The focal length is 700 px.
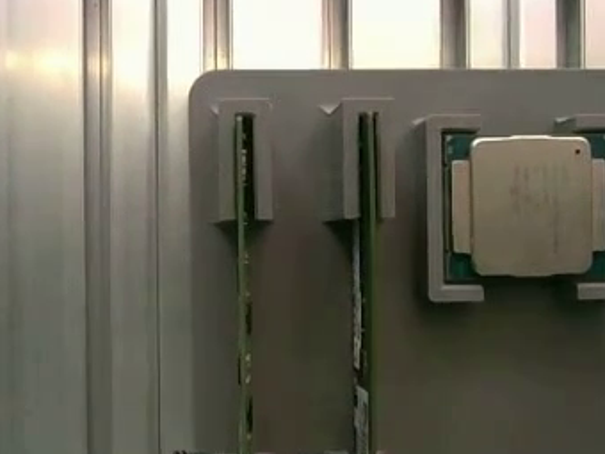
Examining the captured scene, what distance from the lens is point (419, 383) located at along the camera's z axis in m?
0.23

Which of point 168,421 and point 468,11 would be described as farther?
point 468,11

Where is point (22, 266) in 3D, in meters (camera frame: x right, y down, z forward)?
(-0.092, 0.013, 0.222)

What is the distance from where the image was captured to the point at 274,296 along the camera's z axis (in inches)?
8.87

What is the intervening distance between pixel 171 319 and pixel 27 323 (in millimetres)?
48

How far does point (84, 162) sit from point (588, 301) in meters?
0.17

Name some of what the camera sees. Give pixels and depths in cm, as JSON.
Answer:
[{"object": "ram", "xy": [248, 319], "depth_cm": 21.3}, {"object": "processor", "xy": [531, 207], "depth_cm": 22.4}]

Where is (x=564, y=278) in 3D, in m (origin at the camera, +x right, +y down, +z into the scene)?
(0.083, 0.017, 0.233)

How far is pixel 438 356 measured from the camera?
0.762ft

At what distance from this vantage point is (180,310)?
8.94 inches

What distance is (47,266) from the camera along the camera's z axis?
0.732 feet

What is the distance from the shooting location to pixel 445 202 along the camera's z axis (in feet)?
0.74

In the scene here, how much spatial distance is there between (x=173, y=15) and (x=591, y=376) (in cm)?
18.3

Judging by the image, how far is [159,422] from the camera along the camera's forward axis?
22.6 cm

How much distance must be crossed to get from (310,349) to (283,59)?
0.315ft

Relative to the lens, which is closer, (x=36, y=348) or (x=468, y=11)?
(x=36, y=348)

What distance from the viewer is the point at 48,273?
8.78 inches
